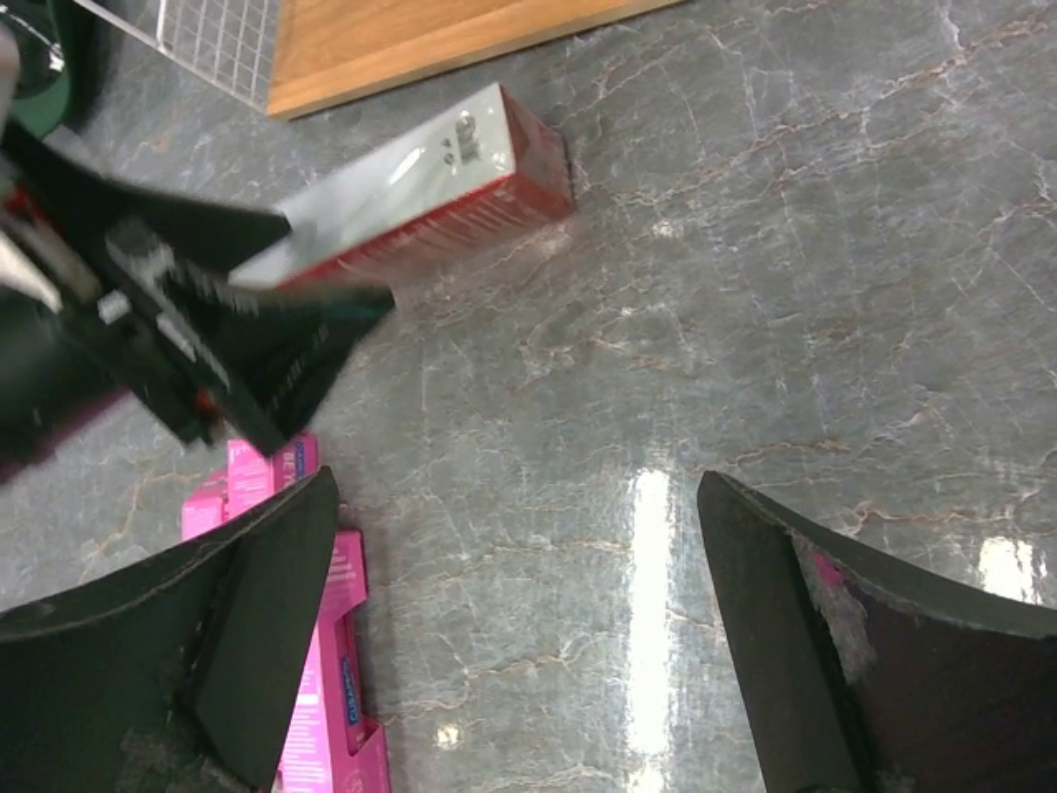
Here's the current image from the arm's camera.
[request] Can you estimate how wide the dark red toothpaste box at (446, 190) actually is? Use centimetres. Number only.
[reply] 6.4
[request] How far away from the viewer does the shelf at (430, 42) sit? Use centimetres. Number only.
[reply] 34.0
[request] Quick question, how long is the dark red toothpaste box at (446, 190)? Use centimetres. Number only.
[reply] 15.3
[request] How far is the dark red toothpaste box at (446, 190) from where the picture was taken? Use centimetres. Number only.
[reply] 26.7
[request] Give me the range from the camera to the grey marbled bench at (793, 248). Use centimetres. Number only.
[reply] 24.6
